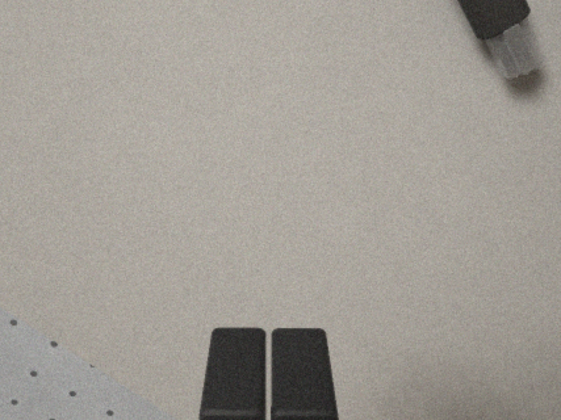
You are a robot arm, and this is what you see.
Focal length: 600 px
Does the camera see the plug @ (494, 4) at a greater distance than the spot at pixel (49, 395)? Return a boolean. False
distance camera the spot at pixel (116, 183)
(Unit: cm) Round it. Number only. 20
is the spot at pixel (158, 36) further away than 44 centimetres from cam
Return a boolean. False
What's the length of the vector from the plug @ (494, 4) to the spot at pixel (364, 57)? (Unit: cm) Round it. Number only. 4
